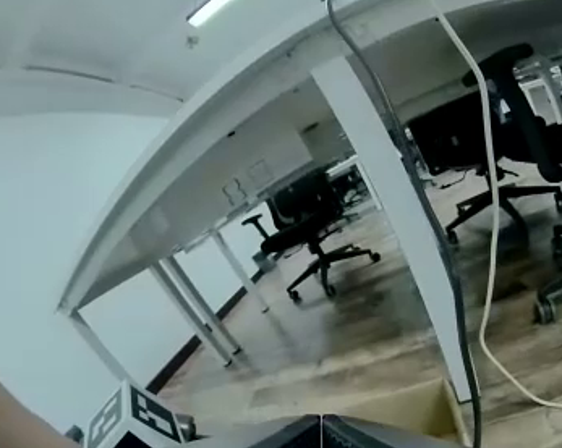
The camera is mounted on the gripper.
In camera coordinates, point [151, 104] has a depth of 329 cm.
Point [138, 309] has a depth from the camera of 176 cm.
Seen from the camera, point [496, 183] lies at a depth of 24 cm.
When point [106, 272] and point [399, 178] are compared by camera distance, the farther is point [106, 272].
The direct distance between point [151, 104] and point [399, 178] works out to 388 cm.
The depth of point [245, 414] is 74 cm.
